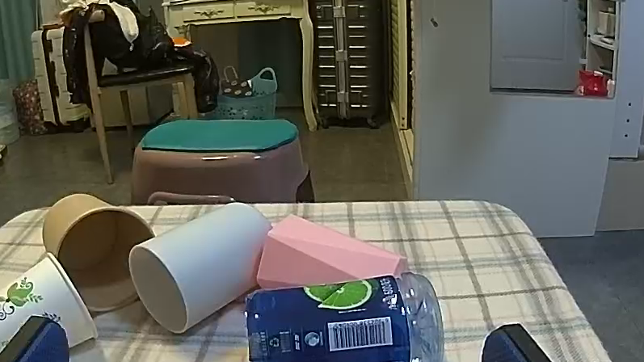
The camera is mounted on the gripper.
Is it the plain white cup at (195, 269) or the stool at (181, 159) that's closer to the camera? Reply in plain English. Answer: Closer: the plain white cup
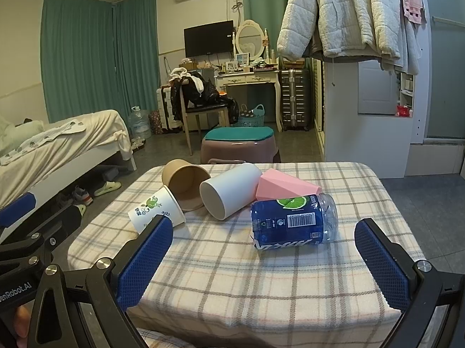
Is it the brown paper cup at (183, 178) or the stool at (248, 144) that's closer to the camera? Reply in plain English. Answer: Closer: the brown paper cup
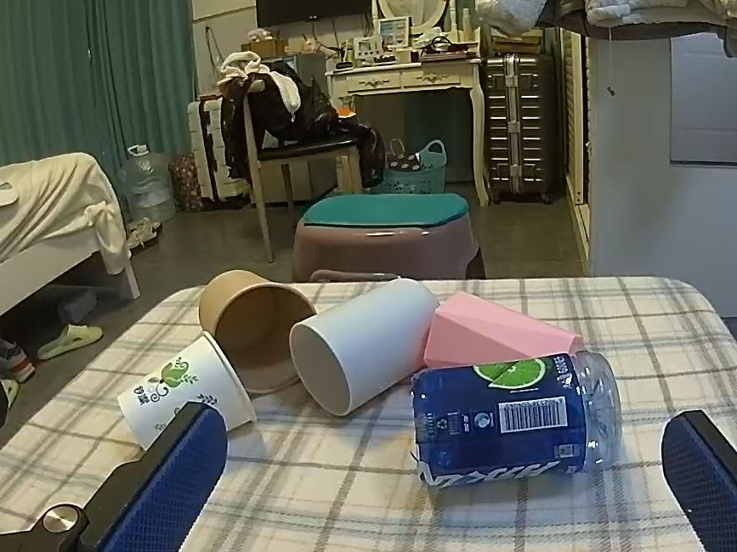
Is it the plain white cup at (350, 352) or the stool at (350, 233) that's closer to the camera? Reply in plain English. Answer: Closer: the plain white cup
